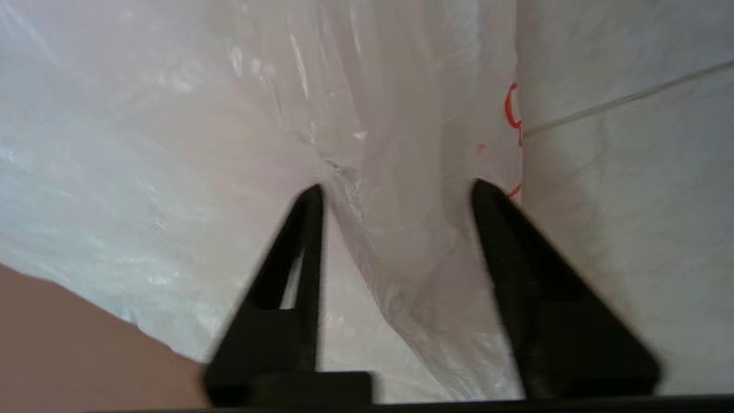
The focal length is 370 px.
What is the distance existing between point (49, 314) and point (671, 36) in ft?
1.539

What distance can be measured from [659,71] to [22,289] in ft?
1.530

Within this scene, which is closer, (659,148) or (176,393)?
(659,148)

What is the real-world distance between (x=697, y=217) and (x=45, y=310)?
1.578 ft

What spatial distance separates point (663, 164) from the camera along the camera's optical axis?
0.169m

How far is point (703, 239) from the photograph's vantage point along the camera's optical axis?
19.0 cm

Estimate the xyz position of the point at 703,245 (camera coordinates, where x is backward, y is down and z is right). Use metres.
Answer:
(-0.192, 0.018, 0.174)

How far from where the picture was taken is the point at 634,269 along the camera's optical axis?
0.699 feet

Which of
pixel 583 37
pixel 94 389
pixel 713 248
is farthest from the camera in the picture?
pixel 94 389

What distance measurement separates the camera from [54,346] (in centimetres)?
32.9

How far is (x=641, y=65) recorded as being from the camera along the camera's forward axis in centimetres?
14.5

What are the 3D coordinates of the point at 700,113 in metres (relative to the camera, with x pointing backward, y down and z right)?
(-0.151, -0.040, 0.136)

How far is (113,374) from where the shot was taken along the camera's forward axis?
355 mm

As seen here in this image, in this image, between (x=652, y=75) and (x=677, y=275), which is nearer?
(x=652, y=75)

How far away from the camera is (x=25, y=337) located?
1.040 feet

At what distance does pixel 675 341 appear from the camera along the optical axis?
22.9 centimetres

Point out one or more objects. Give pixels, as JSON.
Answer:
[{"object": "new bag", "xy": [402, 241]}]

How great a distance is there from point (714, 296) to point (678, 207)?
0.074 m
